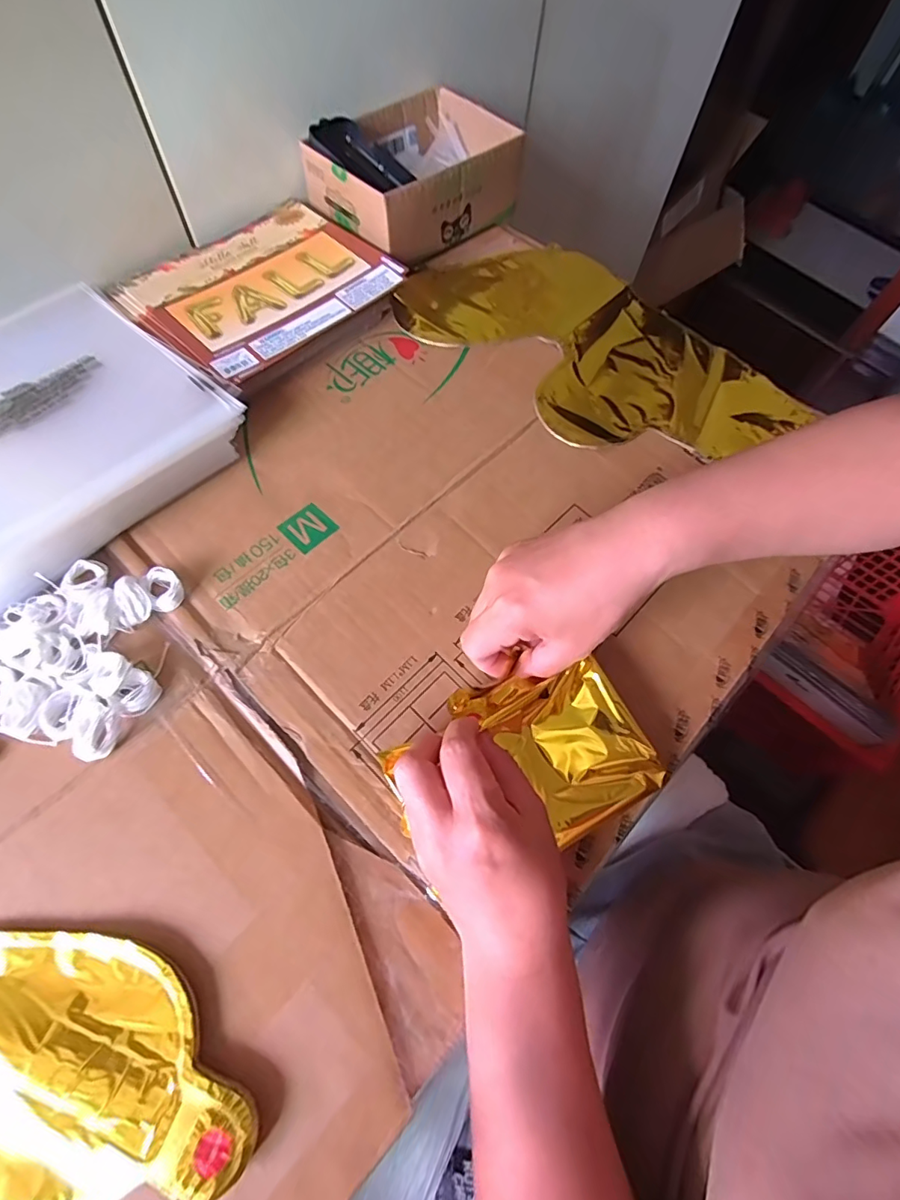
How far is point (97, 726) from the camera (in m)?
0.297
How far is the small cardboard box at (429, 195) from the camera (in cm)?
50.4
